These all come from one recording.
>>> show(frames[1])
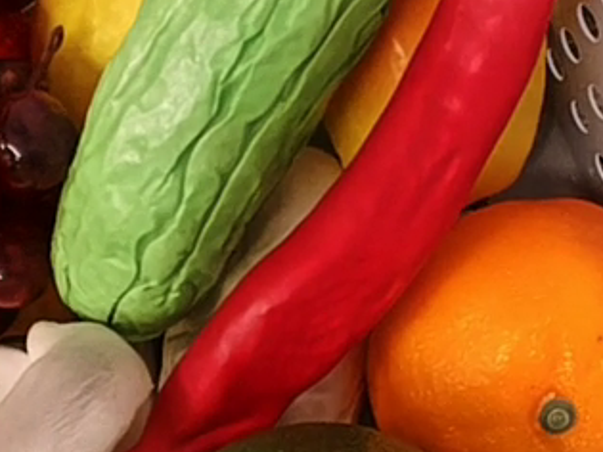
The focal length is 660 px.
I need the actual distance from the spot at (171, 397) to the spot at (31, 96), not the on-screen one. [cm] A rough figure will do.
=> about 7 centimeters
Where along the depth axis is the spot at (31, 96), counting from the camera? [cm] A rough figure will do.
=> about 12 centimeters
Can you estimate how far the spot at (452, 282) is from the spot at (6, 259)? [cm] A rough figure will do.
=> about 9 centimeters
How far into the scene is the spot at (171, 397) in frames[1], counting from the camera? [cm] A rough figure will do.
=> about 12 centimeters
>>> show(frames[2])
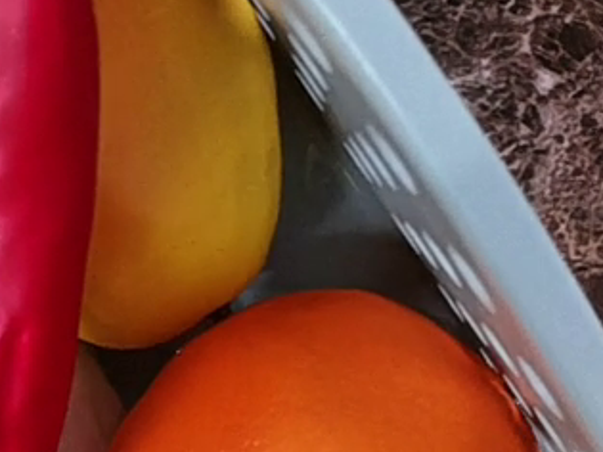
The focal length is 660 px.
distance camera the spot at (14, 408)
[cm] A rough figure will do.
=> about 7 centimeters
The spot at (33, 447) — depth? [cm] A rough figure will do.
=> about 7 centimeters
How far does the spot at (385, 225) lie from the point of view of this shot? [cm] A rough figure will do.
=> about 13 centimeters
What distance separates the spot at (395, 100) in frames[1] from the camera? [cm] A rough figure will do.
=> about 11 centimeters
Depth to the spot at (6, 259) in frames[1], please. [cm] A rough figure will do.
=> about 13 centimeters
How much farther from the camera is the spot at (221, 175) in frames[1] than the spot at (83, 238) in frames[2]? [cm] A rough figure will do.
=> 5 centimeters
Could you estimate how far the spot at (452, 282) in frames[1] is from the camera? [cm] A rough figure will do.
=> about 12 centimeters
